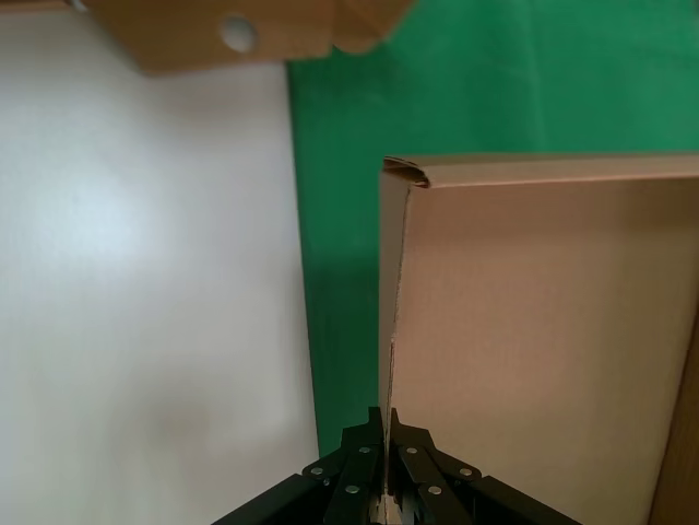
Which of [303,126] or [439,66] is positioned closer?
[303,126]

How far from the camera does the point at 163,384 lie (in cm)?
24.8

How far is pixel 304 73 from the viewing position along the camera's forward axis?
320 mm

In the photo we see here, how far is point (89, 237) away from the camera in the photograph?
0.24m

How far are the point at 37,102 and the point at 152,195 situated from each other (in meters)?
0.07

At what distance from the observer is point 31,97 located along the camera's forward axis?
0.759 ft

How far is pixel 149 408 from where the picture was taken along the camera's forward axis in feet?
0.80

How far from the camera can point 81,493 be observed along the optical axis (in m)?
0.22

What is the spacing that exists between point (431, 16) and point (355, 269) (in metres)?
0.25

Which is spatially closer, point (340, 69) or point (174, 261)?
point (174, 261)

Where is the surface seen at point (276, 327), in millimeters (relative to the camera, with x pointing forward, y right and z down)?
(286, -50, 42)

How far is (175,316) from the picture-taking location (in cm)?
25.5

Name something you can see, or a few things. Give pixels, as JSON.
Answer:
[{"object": "box", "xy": [535, 328]}]

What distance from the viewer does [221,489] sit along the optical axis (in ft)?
0.84

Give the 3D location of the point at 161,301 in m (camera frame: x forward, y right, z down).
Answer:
(0.252, -0.113, 0.021)

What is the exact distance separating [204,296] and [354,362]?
11.5 centimetres

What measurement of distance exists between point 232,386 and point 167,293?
0.07 meters
